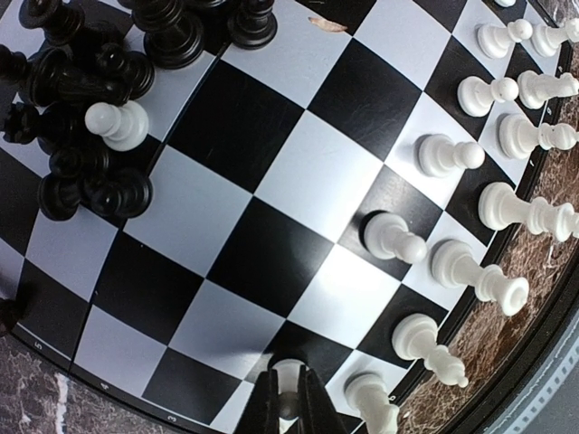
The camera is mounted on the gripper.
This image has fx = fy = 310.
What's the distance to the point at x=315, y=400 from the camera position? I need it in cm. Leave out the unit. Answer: 7.0
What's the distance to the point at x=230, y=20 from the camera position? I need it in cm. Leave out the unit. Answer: 7.9
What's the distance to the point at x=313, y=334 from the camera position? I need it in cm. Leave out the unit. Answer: 10.7
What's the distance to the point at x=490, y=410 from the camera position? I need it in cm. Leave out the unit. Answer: 16.1
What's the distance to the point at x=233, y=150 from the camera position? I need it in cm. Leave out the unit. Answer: 9.2
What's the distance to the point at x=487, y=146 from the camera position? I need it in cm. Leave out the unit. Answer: 10.4
